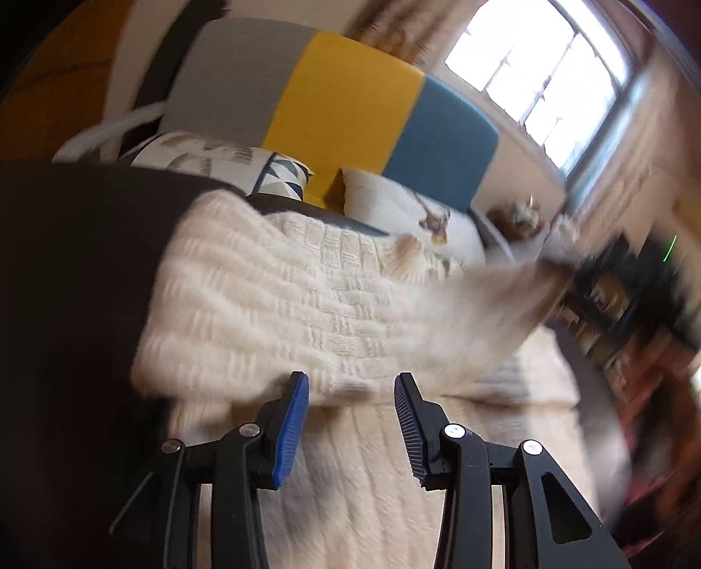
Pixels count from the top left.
**Checking: how far is pixel x=481, y=204 from my camera right now?**
120.0cm

**Of the triangle-patterned cushion @ x=280, y=174 and pixel x=402, y=379, which is a longer way from the camera?**
The triangle-patterned cushion @ x=280, y=174

**For this image, determine the depth of pixel x=522, y=226.**
111.7cm

**Estimate the distance between the camera and pixel x=508, y=196.**
117.2cm

**Can you tell how far pixel x=343, y=179 is from the camera?**
75.0cm

**Compute the depth of pixel x=377, y=126 in camera coordinates.**
68.7cm

**the depth at pixel x=338, y=303?**
19.7cm

